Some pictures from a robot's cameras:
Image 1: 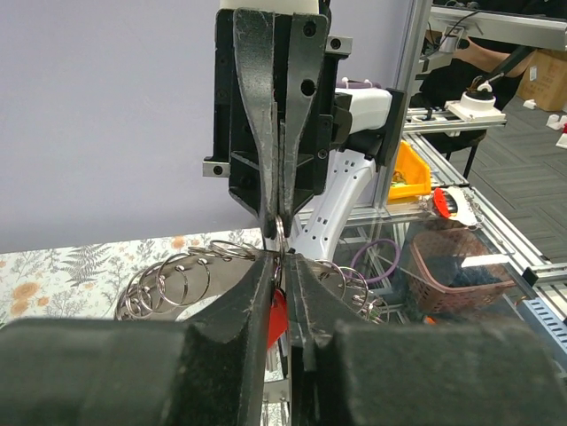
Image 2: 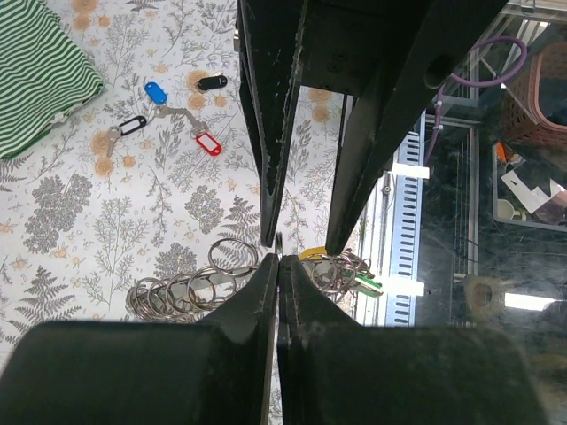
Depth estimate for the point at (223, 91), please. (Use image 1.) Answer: 202 millimeters.
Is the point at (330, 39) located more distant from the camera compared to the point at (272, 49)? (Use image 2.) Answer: Yep.
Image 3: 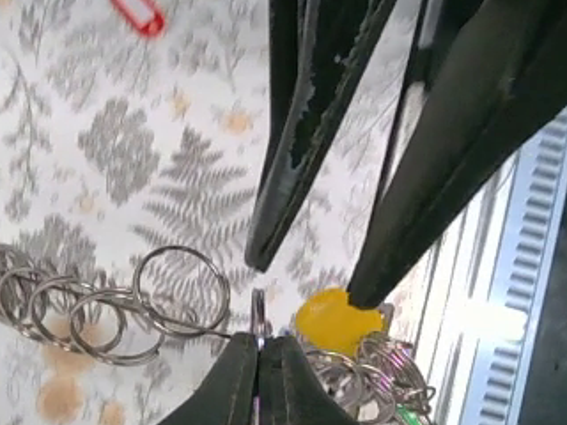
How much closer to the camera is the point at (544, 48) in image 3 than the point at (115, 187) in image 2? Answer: 413 millimeters.
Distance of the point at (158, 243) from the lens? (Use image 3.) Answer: 480 millimeters.
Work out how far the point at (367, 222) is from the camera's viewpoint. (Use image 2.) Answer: 507 millimeters.
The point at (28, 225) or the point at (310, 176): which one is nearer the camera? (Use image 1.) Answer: The point at (310, 176).
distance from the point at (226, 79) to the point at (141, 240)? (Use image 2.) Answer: 288 millimeters.
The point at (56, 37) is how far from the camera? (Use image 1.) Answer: 564 millimeters.
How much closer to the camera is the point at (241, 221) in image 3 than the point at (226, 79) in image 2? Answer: 75 millimeters.
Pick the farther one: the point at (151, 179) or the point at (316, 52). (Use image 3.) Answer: The point at (151, 179).
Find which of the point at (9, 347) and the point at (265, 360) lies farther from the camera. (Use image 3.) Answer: The point at (9, 347).
